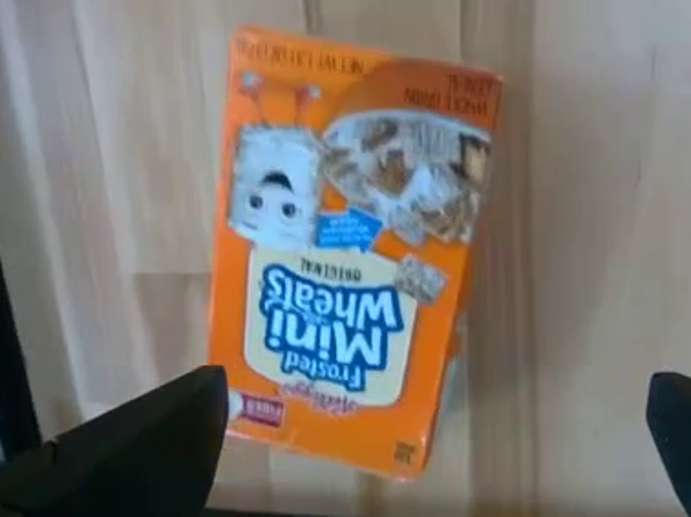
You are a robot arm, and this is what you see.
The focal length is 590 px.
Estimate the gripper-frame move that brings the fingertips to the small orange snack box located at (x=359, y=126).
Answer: 1.8 cm to the left, 4.3 cm up and 6.4 cm forward
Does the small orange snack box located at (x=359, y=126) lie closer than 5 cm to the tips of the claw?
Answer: No
